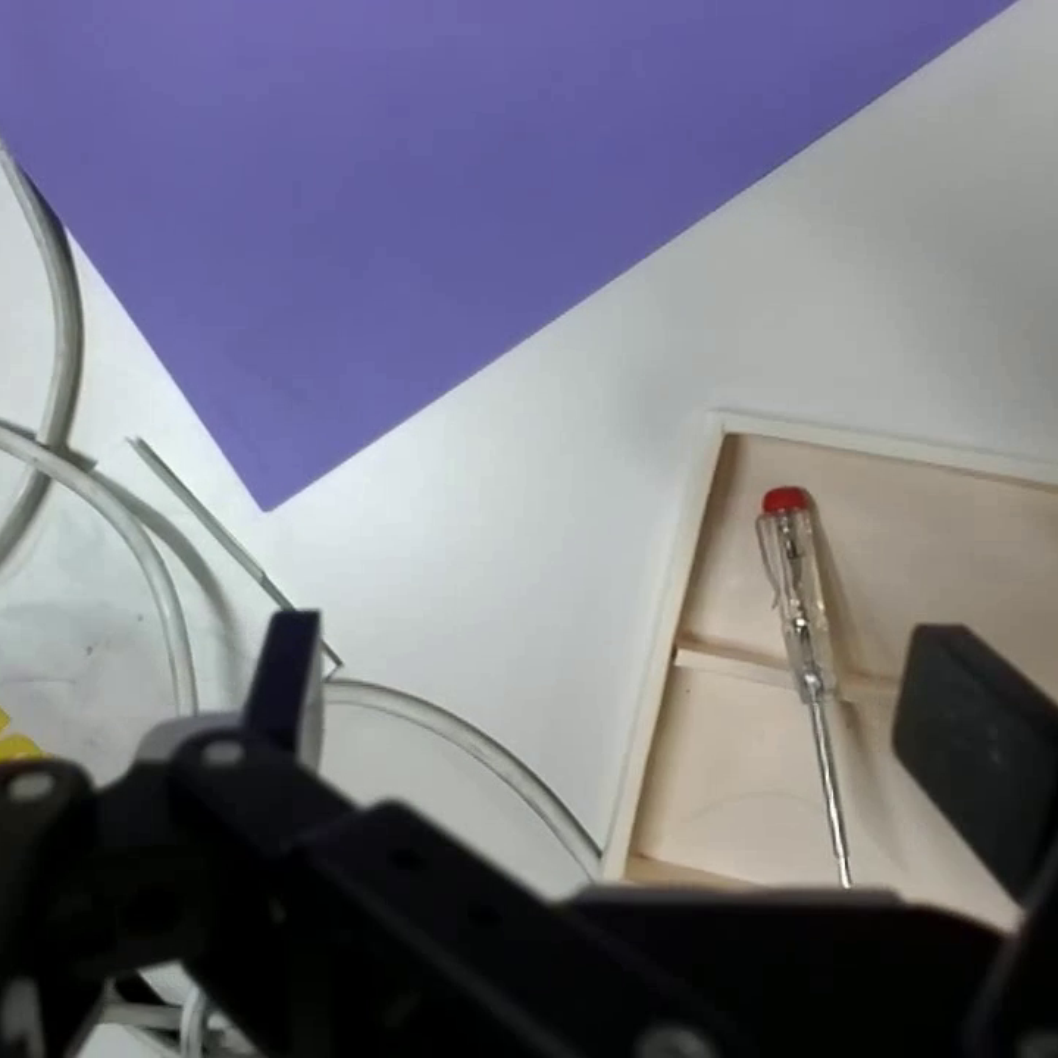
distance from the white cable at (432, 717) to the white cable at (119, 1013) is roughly 21 centimetres
